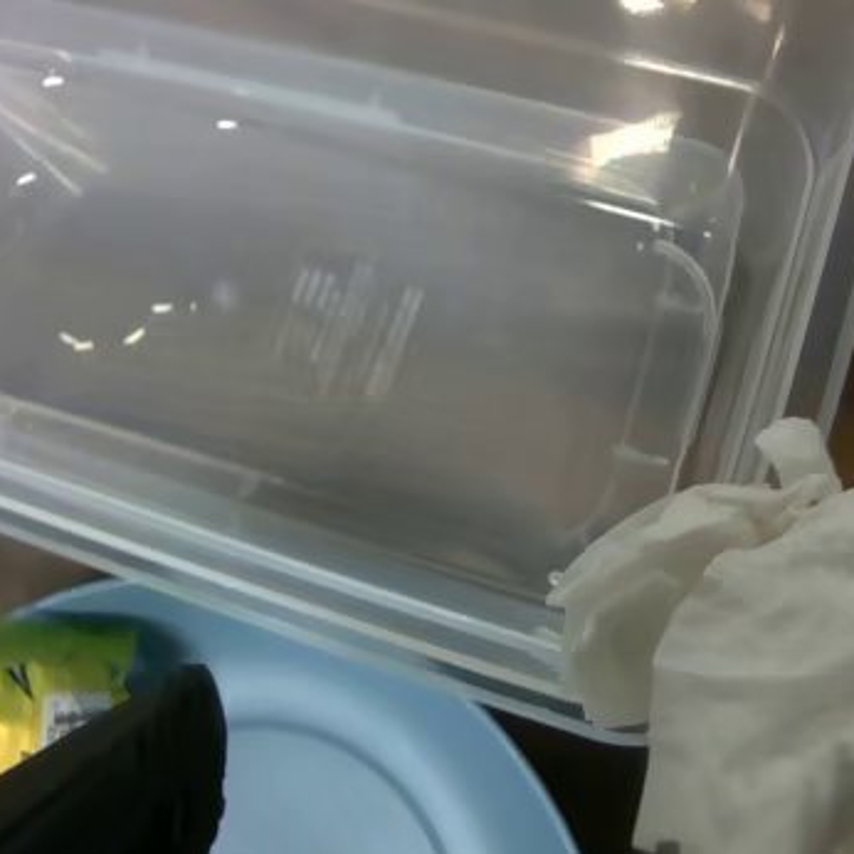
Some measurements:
**Forward gap along the tool axis between gripper tips and the blue plate at (x=383, y=793)?**
Something like 0.086 m.

**Which way is the blue plate at (x=383, y=793) from the gripper, left or right?**
Left, no doubt.

